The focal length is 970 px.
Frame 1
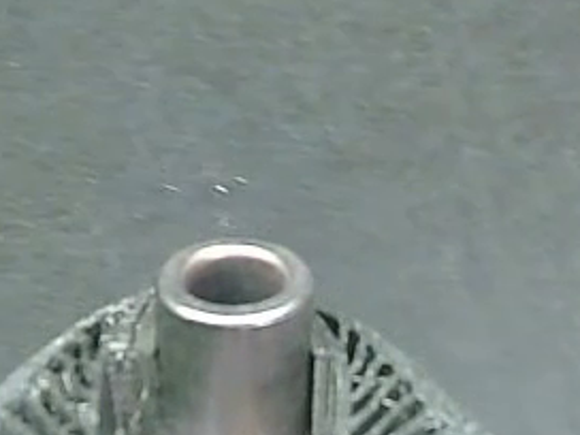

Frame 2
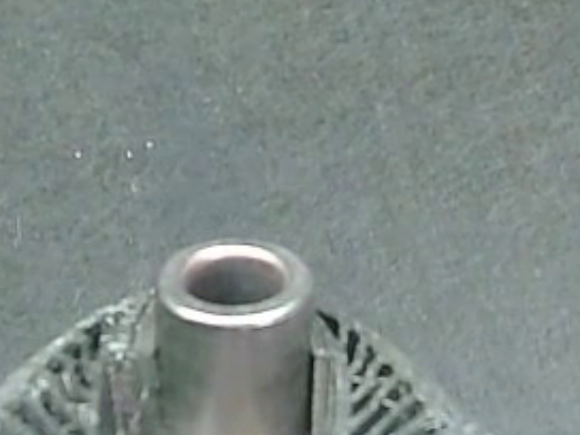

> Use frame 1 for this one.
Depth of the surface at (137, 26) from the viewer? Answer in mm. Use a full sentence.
The surface at (137, 26) appears at a camera distance of 239 millimeters.
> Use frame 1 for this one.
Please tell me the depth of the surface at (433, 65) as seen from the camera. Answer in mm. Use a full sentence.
The surface at (433, 65) appears at a camera distance of 254 millimeters.
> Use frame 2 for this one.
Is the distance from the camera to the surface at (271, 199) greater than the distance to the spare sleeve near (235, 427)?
yes
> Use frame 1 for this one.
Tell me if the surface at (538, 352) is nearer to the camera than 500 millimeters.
yes
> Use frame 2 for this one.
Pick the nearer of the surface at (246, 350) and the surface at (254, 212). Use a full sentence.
Weighing the surface at (246, 350) against the surface at (254, 212) for camera distance, the nearer is the surface at (246, 350).
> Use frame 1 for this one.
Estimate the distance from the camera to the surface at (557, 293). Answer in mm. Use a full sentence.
The camera sees the surface at (557, 293) at a depth of 265 millimeters.
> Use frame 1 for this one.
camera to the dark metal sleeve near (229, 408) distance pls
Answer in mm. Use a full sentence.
In camera coordinates, the dark metal sleeve near (229, 408) has a depth of 120 millimeters.
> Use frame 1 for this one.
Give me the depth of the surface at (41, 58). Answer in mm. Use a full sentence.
The z-distance from the camera to the surface at (41, 58) is 236 millimeters.
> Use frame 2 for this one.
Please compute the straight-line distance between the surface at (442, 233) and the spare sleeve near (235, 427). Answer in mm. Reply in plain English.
Straight-line distance, the surface at (442, 233) to the spare sleeve near (235, 427): 150 millimeters.
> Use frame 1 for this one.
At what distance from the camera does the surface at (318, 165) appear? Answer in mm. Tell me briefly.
The depth at the surface at (318, 165) is 250 millimeters.
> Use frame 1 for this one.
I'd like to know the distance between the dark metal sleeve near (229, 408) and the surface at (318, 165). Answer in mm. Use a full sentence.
Measured point to point, the dark metal sleeve near (229, 408) and the surface at (318, 165) are 136 millimeters apart.
